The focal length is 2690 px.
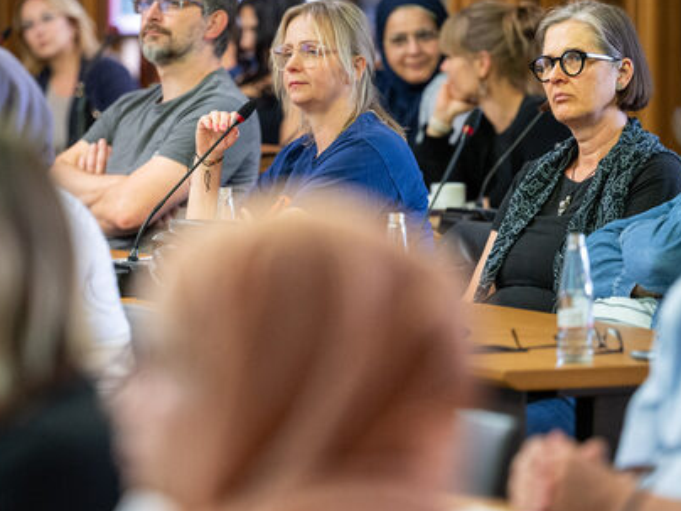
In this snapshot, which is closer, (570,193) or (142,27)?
(570,193)

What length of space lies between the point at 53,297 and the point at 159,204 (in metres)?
5.93

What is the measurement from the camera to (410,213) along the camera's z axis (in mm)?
7566

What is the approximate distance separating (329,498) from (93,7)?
1480 cm

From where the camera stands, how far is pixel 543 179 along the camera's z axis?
7.53 meters

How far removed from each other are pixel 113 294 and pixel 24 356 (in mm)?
2597

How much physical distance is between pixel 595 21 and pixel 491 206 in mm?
3308

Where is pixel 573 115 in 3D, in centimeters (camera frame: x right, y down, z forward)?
(63, -38, 733)

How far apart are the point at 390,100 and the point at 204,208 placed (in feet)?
16.1

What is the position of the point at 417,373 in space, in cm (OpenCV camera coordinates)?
(5, 7, 171)

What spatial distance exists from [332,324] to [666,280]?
4.51 metres

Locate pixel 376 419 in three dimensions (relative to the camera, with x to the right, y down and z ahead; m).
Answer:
(0.02, 0.10, 1.70)

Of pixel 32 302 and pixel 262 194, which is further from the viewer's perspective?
pixel 262 194

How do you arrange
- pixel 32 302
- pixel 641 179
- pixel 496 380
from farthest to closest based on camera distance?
pixel 641 179 > pixel 496 380 > pixel 32 302

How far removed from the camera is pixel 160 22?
941 cm

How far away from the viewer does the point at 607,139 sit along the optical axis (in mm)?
7343

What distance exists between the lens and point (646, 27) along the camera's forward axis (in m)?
11.1

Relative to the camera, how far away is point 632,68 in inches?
294

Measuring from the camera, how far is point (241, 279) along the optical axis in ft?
5.60

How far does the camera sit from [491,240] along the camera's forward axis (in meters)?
7.82

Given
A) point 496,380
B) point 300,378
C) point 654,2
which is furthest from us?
point 654,2

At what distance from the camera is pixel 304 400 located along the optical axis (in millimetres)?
1679

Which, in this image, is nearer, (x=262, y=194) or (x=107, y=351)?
(x=107, y=351)
